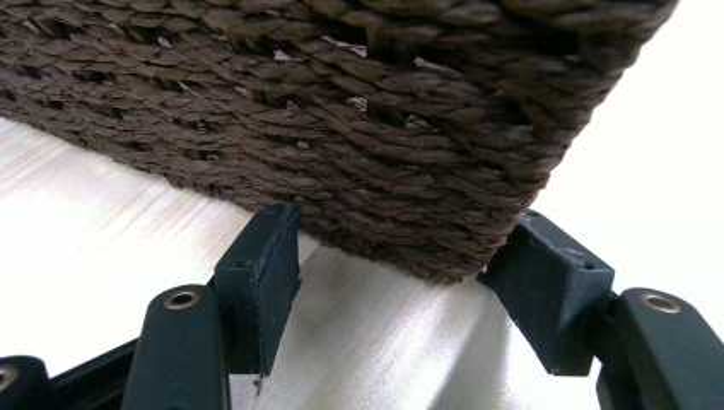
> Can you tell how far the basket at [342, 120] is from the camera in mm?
66 millimetres
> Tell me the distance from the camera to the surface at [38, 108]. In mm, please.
106 millimetres
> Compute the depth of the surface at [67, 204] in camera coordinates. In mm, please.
122 millimetres
